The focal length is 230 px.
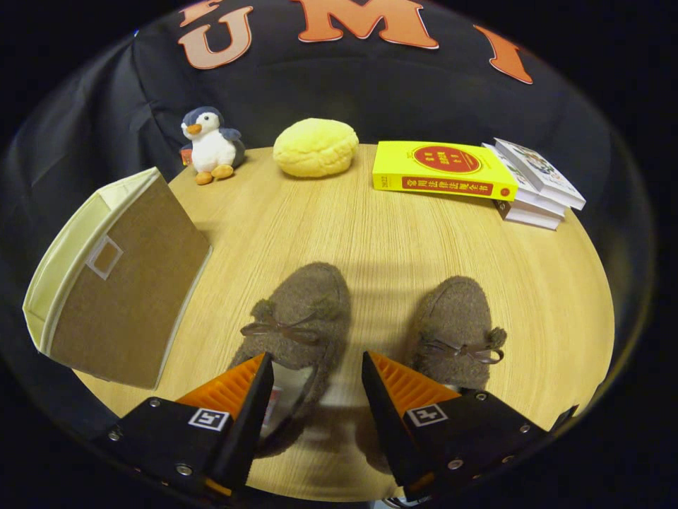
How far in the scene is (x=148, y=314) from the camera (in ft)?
0.639

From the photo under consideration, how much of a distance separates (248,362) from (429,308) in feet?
0.531

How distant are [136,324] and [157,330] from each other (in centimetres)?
3.8

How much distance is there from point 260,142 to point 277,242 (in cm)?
59.9

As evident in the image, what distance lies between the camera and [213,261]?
32.1 centimetres

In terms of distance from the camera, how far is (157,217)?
0.670ft

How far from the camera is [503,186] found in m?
0.312

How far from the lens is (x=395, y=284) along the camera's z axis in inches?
10.92

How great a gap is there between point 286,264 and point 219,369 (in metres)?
0.181

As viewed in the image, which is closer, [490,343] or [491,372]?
[490,343]

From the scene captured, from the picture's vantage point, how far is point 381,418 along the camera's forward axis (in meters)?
0.079

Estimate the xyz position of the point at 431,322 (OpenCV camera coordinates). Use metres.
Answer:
(0.080, 0.065, 0.178)

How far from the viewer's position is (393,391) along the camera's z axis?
0.296 feet

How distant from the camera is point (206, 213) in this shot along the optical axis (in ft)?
1.330

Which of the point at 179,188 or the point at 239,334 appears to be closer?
the point at 239,334

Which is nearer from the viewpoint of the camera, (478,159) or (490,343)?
(490,343)

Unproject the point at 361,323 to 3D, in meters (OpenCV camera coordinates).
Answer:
(0.026, 0.087, 0.247)

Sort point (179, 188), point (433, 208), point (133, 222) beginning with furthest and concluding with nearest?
point (179, 188) > point (433, 208) > point (133, 222)

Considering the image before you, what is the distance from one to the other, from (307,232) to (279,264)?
7.5 cm

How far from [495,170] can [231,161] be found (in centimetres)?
57.9

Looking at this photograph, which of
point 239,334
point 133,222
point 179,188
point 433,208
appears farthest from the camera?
point 179,188

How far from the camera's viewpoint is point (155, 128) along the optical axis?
1.898ft

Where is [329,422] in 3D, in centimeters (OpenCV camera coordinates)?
(-0.4, 19.0, 17.2)
